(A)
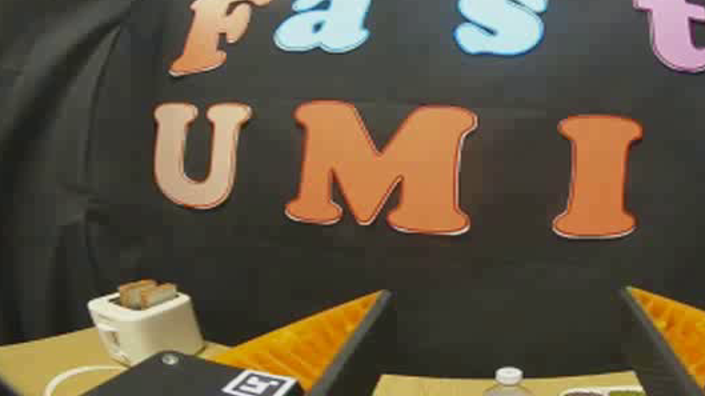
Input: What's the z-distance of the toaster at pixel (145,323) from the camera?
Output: Approx. 63.2 cm.
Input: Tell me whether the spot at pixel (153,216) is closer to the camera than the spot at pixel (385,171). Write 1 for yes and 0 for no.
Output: 0
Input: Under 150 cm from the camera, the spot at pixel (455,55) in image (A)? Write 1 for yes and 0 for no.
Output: 1
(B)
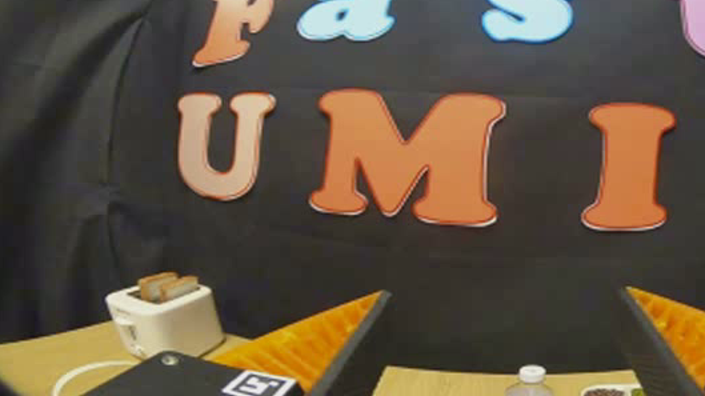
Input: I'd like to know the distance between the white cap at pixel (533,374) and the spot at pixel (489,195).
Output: Approx. 36.3 cm.
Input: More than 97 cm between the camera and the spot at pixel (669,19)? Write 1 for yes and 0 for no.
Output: 0
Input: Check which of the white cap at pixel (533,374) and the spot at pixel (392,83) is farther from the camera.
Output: The spot at pixel (392,83).
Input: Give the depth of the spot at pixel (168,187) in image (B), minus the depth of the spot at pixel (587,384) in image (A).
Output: 34.9 cm.
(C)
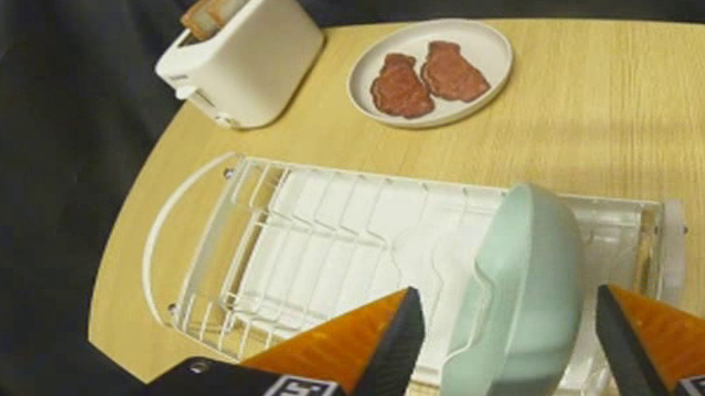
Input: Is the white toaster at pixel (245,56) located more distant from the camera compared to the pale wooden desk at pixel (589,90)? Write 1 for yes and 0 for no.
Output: 1
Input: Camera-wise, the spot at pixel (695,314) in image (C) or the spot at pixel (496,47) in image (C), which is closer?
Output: The spot at pixel (695,314) in image (C).
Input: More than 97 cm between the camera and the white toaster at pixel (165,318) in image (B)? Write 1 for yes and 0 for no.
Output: 0
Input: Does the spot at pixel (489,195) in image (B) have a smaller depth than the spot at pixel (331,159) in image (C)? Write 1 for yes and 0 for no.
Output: 0
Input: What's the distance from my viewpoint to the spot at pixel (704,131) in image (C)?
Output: Approx. 30.1 cm.
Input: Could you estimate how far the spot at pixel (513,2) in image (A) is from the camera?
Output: Approx. 73.3 cm.
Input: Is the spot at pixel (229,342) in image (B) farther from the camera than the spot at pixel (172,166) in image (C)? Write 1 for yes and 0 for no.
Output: 1
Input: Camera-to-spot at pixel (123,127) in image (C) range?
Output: Approx. 94.2 cm.
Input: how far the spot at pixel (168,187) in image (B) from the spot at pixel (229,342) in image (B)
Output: Approx. 40.7 cm.
